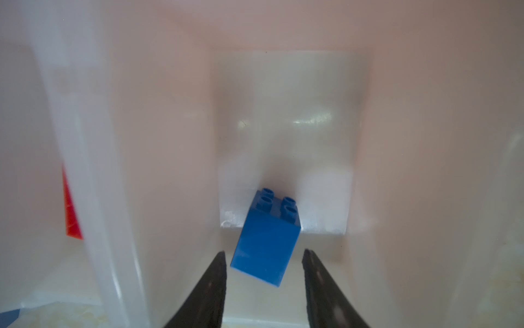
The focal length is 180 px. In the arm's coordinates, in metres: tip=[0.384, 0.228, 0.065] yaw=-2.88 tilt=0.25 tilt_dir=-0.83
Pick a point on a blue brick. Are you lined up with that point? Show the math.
Blue brick: at (266, 238)
Going straight down, the gripper lands at: (265, 240)
Offset right in the image ≈ 0.000 m
Offset up in the image ≈ 0.001 m
Image right, in the arm's axes = (cos(yaw), sin(yaw)) = (cos(-2.88), sin(-2.88)) = (-0.966, -0.259)
Image up, in the arm's axes = (-sin(yaw), cos(yaw)) = (0.259, -0.966)
Move = offset right * image right + offset up * image up = 0.000 * (-0.966, -0.259) + 0.001 * (0.259, -0.966) = (0.000, -0.001) m
Target = tip + move = (0.384, 0.228) + (0.000, -0.001) = (0.384, 0.227) m
Length of the move = sqrt(0.000^2 + (-0.001)^2) = 0.001 m
Lined up (within 0.02 m)? 0.001 < 0.02, so yes
